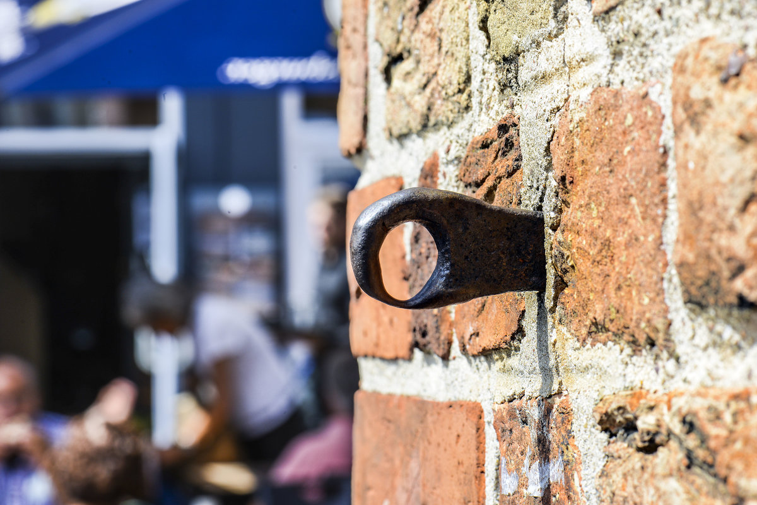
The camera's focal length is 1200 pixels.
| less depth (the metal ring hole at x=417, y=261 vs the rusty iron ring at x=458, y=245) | rusty iron ring |
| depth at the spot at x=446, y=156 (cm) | 43.4 |
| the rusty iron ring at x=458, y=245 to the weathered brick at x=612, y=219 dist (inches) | 1.9 |
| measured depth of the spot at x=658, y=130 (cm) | 31.9 |
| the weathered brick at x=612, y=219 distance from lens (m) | 0.338 |
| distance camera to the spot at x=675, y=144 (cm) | 31.1 |
